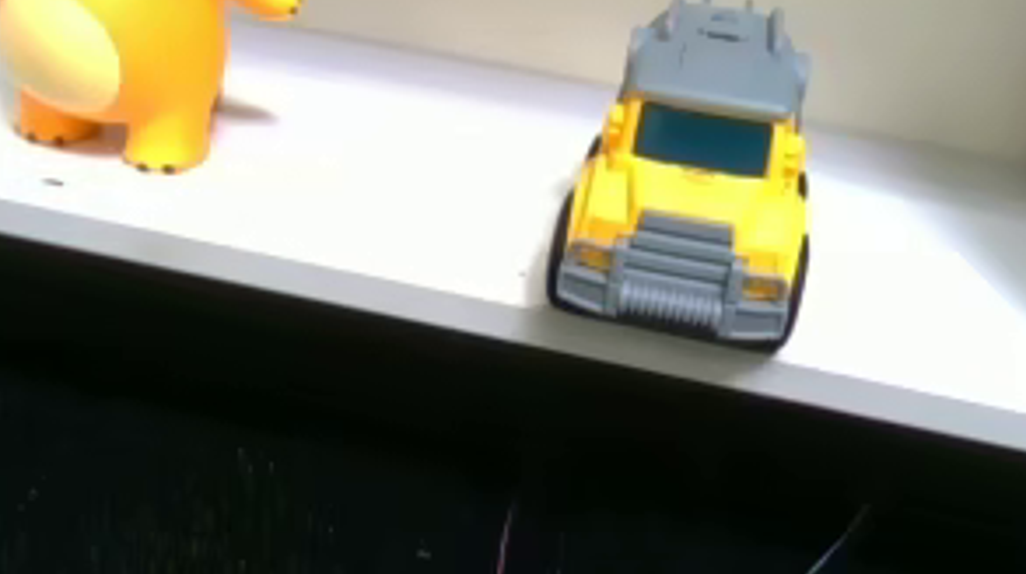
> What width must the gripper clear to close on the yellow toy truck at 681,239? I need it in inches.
2.1 inches
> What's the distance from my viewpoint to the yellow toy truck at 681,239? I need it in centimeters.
26.3 centimeters
